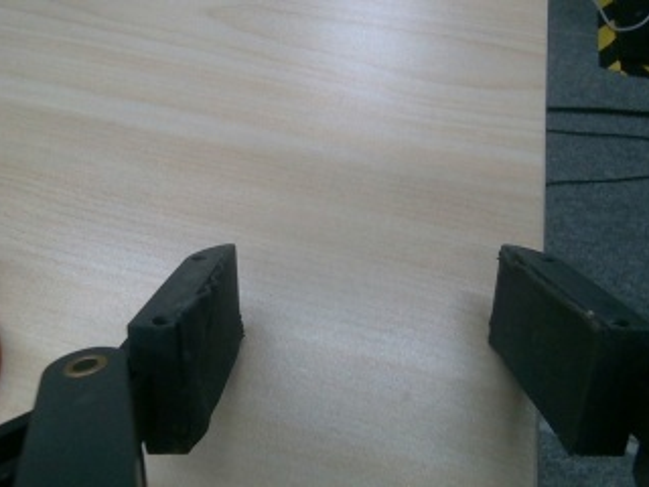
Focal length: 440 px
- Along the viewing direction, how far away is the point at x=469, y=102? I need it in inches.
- 5.9 in
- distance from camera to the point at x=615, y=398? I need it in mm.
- 66 mm
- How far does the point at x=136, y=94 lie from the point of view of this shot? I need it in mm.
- 155 mm
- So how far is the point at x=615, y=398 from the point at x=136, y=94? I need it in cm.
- 16.0 cm
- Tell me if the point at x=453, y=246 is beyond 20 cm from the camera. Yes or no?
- no
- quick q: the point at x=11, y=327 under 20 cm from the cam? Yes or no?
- yes
